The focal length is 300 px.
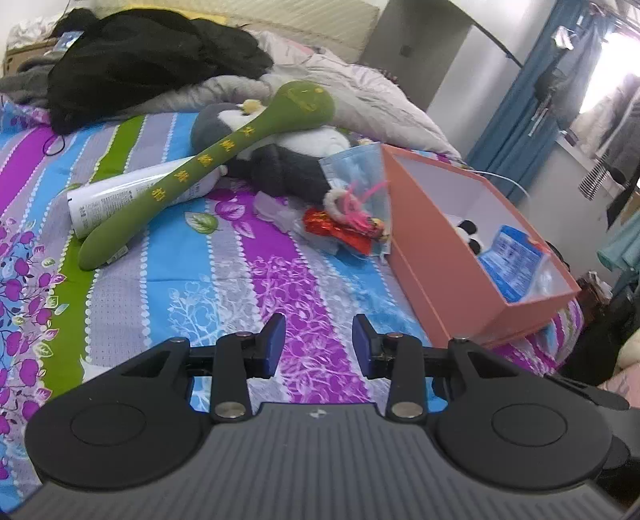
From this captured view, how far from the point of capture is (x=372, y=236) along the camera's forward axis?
17.00 inches

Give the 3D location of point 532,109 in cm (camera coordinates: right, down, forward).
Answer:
(168.9, -113.0, 173.5)

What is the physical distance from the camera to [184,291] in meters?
0.290

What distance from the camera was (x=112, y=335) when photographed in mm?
213

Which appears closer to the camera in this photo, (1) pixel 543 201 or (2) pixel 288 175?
(2) pixel 288 175

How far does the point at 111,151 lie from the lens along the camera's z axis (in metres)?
0.385

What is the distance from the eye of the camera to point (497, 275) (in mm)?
400

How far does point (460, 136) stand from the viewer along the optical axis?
7.068 feet

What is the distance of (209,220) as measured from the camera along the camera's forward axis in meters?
0.374

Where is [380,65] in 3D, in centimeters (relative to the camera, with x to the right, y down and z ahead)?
(45.4, -139.1, 191.1)

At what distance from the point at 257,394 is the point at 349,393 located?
8.9cm

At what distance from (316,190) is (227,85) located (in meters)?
0.339

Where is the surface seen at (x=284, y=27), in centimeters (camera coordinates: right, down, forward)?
(-22.3, -140.7, 149.6)

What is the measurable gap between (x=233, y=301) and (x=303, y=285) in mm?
86

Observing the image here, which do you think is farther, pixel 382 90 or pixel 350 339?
pixel 382 90

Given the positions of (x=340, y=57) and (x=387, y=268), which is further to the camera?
(x=340, y=57)

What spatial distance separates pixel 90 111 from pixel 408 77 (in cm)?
220.0

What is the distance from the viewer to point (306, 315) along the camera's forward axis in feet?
1.061

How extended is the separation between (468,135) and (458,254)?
7.746ft

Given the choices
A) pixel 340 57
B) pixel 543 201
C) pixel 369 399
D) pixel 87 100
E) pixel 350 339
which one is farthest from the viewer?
pixel 543 201

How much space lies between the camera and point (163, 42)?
16.77 inches

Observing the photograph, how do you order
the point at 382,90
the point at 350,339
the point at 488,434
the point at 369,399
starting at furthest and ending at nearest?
the point at 382,90 → the point at 350,339 → the point at 369,399 → the point at 488,434

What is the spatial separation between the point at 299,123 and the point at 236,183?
135mm
